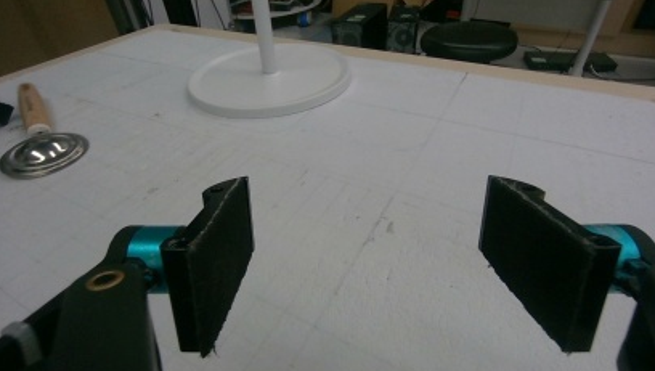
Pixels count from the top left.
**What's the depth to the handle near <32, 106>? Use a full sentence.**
The estimated depth of the handle near <32, 106> from the camera is 403mm.

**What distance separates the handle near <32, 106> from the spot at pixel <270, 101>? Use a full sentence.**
The handle near <32, 106> and the spot at pixel <270, 101> sit about 277mm from each other.

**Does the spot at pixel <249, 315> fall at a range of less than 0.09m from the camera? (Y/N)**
N.

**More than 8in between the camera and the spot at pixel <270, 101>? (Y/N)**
Y.

